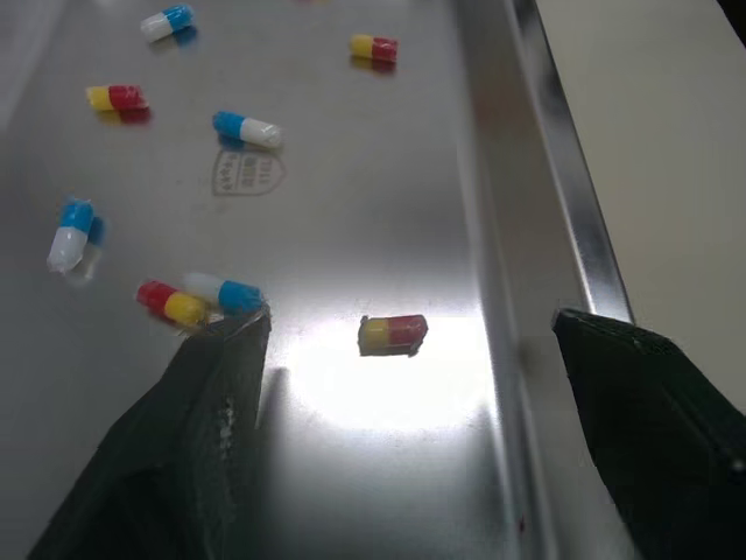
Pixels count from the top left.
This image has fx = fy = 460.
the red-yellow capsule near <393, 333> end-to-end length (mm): 18
